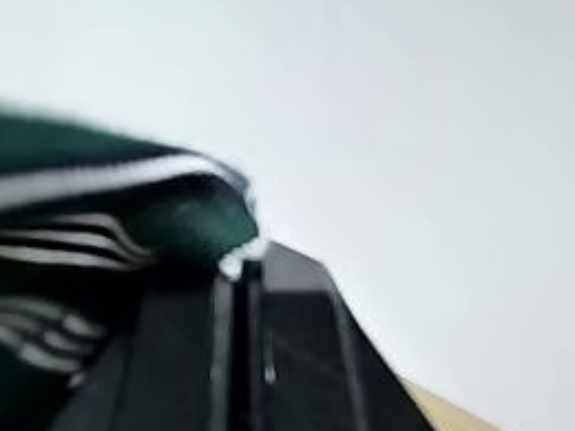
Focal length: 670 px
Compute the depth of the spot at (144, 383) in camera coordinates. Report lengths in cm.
About 6.4 centimetres
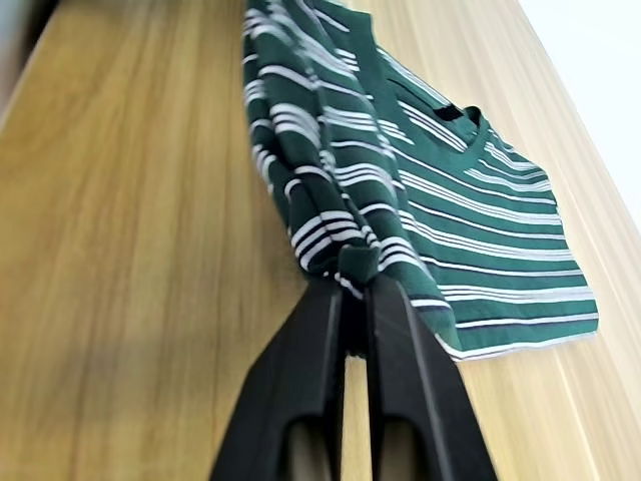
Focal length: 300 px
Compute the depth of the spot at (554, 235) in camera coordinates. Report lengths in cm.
About 32.4 centimetres
